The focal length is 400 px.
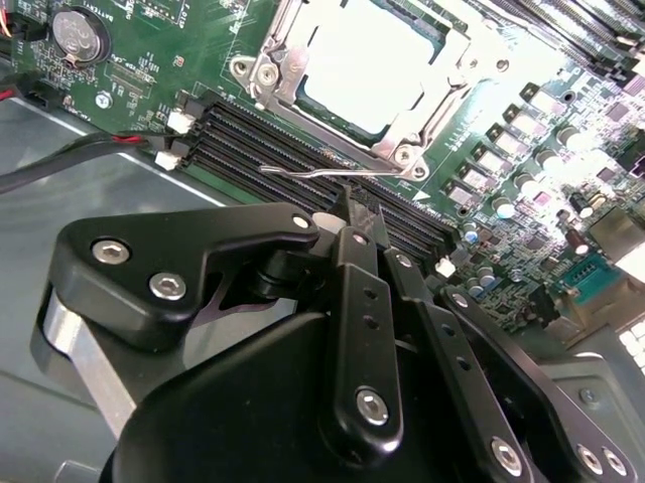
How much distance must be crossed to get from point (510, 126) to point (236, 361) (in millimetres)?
159

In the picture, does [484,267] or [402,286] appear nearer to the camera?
[402,286]

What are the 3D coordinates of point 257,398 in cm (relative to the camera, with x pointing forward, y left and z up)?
(6.5, 1.0, -2.6)

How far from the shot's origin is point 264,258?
0.11 metres

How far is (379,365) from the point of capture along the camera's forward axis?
0.242 feet

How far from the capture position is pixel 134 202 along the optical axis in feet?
0.58

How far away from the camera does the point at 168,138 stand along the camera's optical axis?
0.18 meters

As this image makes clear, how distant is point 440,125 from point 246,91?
0.09m

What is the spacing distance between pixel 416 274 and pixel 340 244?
2.7 cm

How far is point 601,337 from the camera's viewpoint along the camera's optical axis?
0.19m

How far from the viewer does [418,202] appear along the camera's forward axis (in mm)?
201

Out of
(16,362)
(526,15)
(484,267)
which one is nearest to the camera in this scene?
(16,362)

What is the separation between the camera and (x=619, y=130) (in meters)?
0.17

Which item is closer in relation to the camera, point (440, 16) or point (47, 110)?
point (440, 16)

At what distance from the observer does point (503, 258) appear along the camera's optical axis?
0.21 metres

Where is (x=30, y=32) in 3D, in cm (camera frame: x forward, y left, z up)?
(16.7, 12.3, 8.8)

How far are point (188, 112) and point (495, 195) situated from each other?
146 mm

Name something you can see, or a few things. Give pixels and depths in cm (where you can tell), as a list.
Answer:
- thin bent steel wire lever [330, 172]
- green motherboard [524, 121]: 16.6 cm
- square silvery metal cpu cover [428, 106]: 16.7 cm
- small square cpu [368, 65]: 15.9 cm
